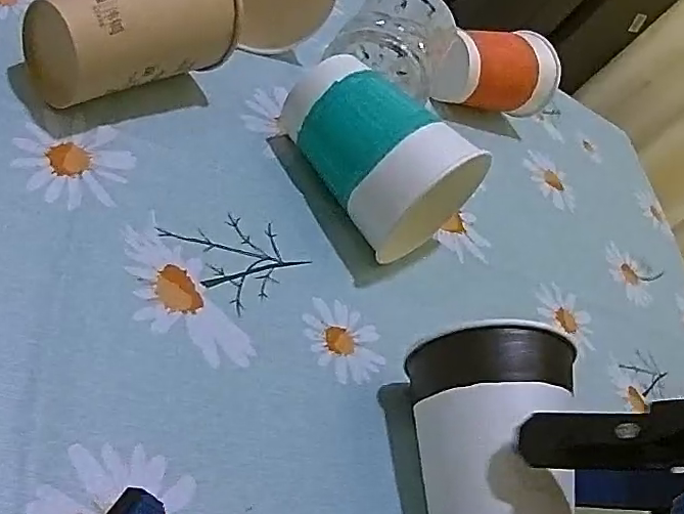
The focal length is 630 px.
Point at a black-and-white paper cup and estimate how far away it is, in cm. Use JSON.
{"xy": [501, 513], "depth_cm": 21.2}
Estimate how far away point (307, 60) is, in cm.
37.6
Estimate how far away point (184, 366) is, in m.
0.223
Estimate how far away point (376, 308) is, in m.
0.303
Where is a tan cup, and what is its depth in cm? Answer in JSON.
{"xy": [166, 14], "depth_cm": 23.6}
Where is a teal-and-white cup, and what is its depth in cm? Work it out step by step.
Location: (399, 167)
Endpoints: (331, 192), (420, 103)
Apparent size = sqrt((420 - 331)^2 + (192 - 103)^2) = 126 px
Actual size: about 6.0 cm
Distance = focal length * actual size / apparent size = 630 * 6.0 / 126 = 30.0 cm
